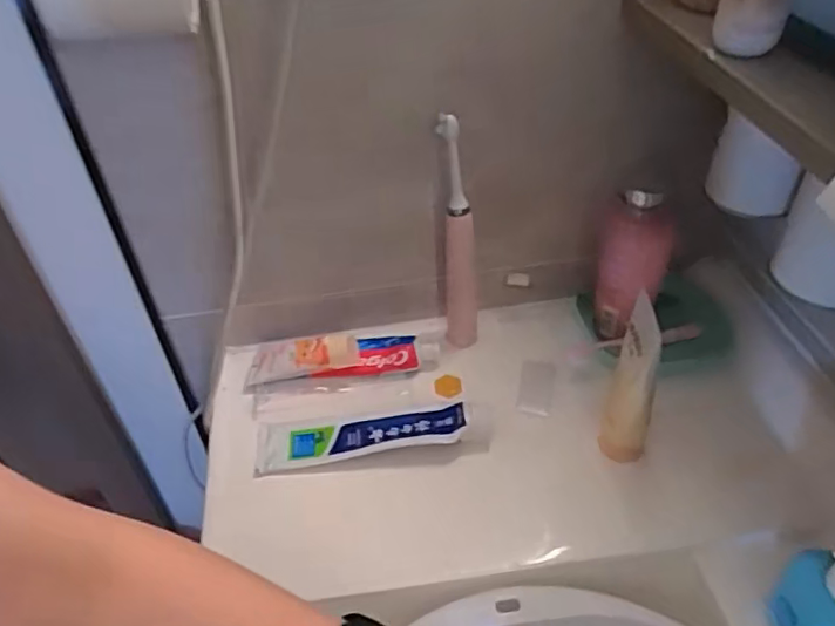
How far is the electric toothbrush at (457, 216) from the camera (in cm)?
63.3
